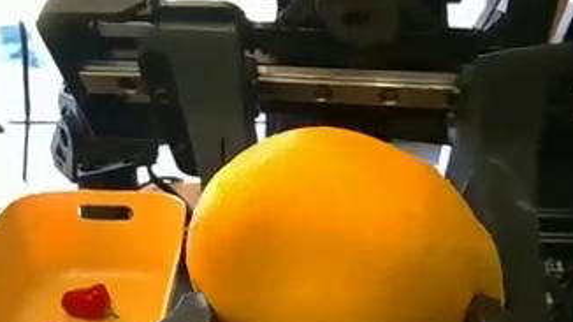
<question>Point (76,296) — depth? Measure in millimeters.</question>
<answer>436 mm</answer>
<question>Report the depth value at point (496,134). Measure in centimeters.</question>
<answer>15.0 cm</answer>
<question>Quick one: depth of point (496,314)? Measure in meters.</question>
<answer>0.093 m</answer>
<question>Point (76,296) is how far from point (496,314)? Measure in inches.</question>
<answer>15.9 in</answer>
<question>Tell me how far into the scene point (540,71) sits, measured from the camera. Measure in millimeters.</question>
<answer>147 mm</answer>
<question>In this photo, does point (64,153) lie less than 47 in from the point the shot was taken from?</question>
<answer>Yep</answer>
